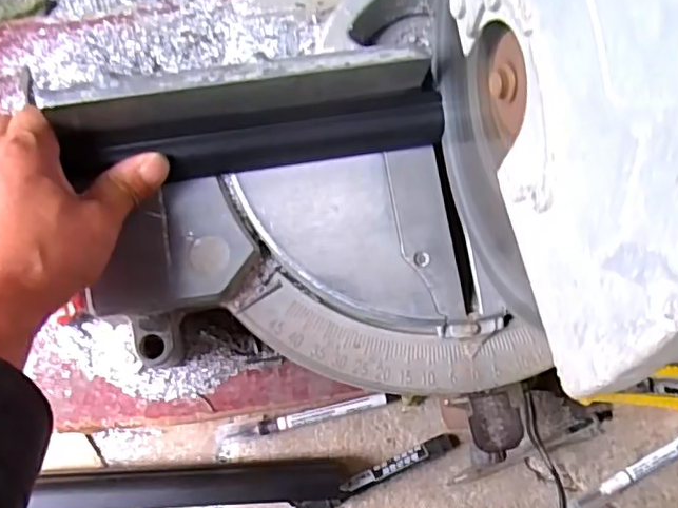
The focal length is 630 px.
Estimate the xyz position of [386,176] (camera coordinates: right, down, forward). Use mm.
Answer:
(30, -51, 414)

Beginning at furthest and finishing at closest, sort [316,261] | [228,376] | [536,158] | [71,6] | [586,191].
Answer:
[71,6] > [228,376] > [316,261] > [536,158] > [586,191]

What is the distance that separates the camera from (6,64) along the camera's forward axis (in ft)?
1.540

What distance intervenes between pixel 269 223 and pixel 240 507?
224 mm

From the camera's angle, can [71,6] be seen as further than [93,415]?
Yes

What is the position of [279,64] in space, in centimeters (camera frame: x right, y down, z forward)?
(-3.3, -10.5, 34.9)

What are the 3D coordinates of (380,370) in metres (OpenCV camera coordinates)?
(0.026, 0.077, 0.413)

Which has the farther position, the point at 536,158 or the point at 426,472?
the point at 426,472

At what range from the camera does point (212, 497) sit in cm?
45.4

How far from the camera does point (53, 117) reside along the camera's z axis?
343mm

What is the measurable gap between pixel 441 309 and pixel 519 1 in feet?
0.659

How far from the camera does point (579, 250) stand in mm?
247

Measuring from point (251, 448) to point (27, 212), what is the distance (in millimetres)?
255

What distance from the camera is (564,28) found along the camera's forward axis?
235 millimetres

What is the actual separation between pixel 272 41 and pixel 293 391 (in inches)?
9.61

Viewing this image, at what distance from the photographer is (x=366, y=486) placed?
0.472m

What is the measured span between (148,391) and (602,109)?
0.349 m

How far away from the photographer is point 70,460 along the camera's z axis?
1.459 ft

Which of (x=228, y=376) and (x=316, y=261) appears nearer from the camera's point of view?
(x=316, y=261)

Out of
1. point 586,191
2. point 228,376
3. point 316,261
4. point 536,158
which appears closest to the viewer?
point 586,191

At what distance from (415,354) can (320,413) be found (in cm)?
10.2

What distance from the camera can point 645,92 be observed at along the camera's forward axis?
19.8cm

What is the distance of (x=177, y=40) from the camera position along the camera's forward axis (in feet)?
1.593
